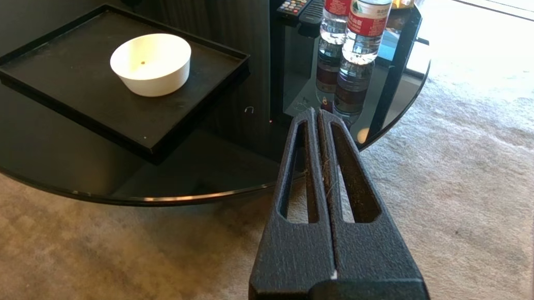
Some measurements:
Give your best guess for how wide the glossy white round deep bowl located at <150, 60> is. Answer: About 117 mm
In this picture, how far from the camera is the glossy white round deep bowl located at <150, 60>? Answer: About 564 mm
